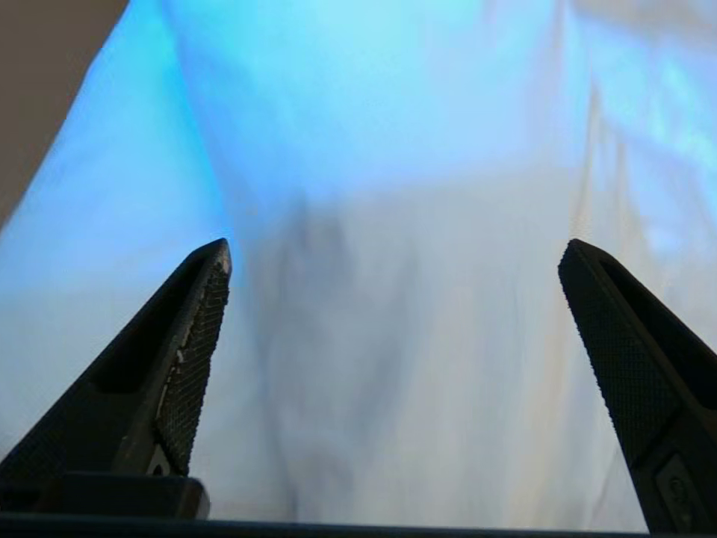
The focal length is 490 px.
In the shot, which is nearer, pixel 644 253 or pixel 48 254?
pixel 48 254

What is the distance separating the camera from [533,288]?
29.4 centimetres

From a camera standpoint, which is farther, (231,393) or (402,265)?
(231,393)

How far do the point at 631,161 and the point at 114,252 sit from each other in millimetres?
606

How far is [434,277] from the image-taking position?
27.1 centimetres

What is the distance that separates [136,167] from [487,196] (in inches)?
10.02

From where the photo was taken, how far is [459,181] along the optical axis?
282 millimetres

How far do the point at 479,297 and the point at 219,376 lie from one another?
177 millimetres

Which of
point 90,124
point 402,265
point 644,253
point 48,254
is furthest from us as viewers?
point 644,253

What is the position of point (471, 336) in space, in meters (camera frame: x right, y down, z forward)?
(0.065, 0.039, 0.279)

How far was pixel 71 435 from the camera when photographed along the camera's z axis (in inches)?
2.64

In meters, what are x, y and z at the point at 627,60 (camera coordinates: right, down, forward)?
(0.416, -0.321, 0.753)

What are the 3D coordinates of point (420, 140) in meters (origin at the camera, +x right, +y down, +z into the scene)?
(0.035, -0.074, 0.280)

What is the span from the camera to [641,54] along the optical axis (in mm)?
792

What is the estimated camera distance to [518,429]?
29.2 cm

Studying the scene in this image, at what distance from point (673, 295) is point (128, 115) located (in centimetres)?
59.0

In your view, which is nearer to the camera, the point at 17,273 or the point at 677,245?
the point at 17,273

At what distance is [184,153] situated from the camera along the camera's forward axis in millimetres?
378

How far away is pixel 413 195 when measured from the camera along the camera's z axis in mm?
275

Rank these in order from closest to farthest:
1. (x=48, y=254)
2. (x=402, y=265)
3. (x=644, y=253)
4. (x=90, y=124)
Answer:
(x=402, y=265)
(x=48, y=254)
(x=90, y=124)
(x=644, y=253)

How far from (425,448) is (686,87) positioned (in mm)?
847

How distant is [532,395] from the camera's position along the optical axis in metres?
0.299

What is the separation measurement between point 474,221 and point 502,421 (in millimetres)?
119
